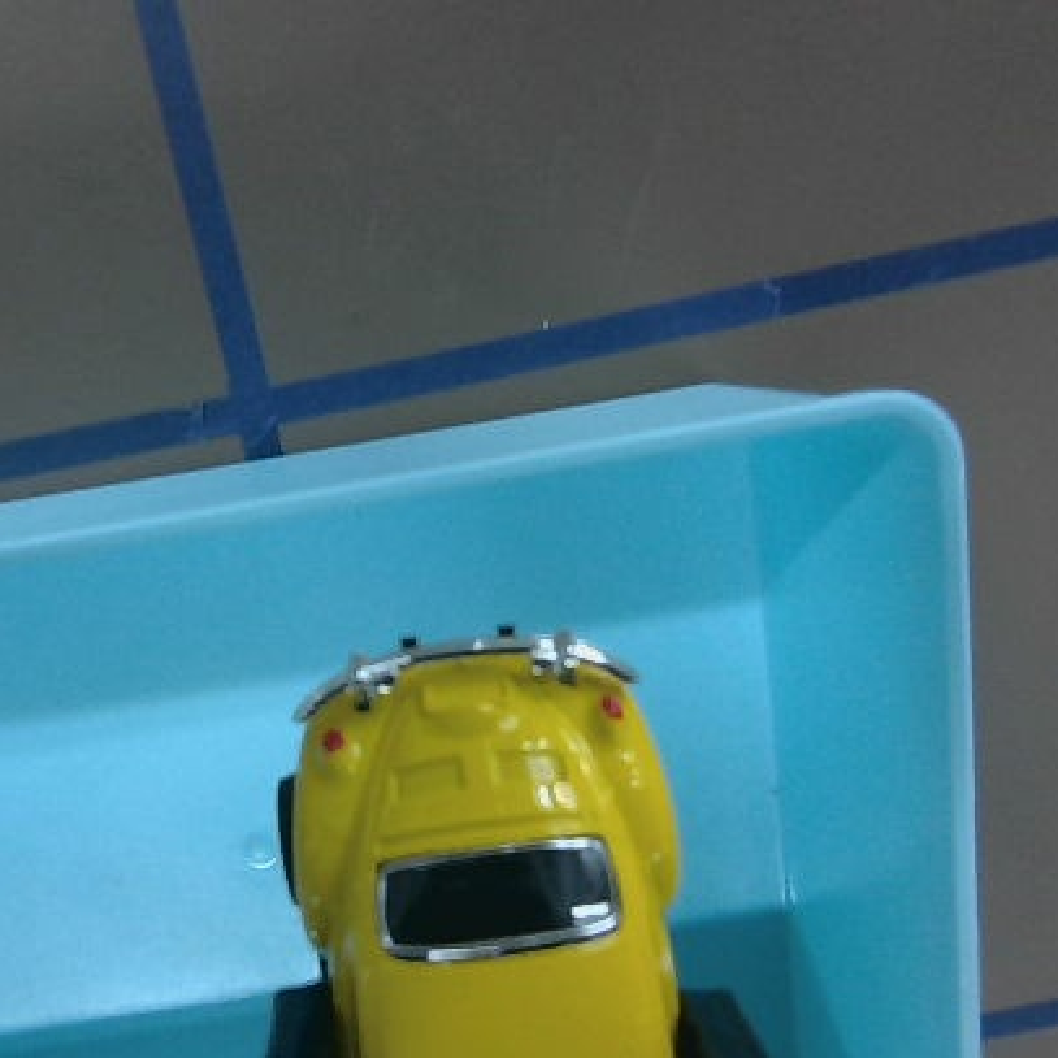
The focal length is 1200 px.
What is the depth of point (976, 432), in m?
0.303
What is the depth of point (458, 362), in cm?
29.7
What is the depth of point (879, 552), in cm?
25.6
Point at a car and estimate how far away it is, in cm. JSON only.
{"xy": [482, 859], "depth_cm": 12.9}
